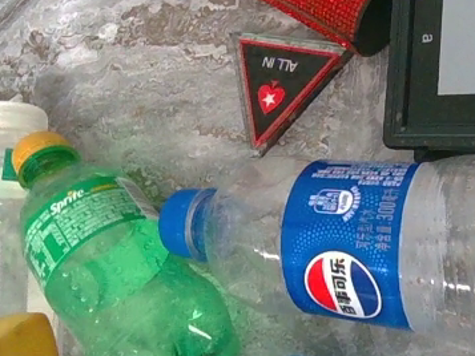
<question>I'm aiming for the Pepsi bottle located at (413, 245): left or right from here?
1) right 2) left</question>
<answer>1</answer>
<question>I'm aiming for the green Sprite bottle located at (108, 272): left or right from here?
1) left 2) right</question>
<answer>1</answer>
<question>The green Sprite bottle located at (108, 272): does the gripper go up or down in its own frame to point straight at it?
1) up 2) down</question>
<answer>2</answer>
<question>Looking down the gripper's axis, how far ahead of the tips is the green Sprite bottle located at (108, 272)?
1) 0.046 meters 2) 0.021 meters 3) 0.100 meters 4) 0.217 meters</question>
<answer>3</answer>
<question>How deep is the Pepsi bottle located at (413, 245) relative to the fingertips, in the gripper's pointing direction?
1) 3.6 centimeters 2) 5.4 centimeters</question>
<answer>2</answer>
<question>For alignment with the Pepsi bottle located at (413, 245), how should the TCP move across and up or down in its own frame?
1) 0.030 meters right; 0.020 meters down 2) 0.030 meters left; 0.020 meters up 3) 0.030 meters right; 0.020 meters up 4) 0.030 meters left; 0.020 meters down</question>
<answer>1</answer>
